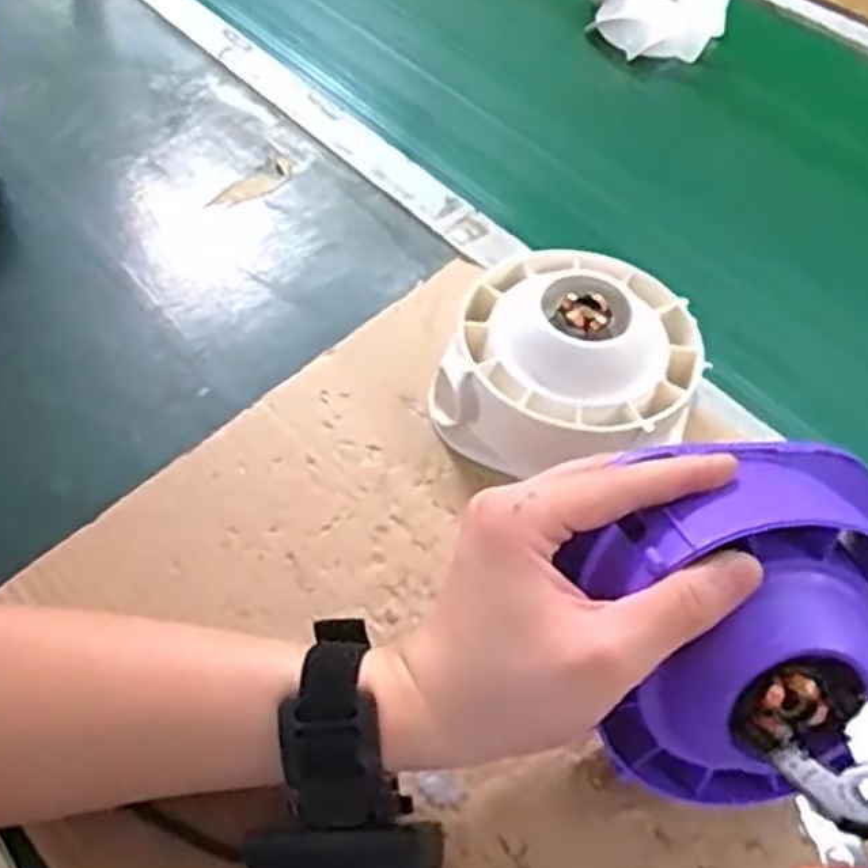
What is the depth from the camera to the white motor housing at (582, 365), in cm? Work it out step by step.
Edge pixels: (437, 367), (704, 367)
True size across the view ≈ 14.7 cm
Apparent size = 704 - 437 = 267 px
Focal length ≈ 890 px
Distance = focal length * true size / apparent size = 890 * 14.7 / 267 = 49.0 cm
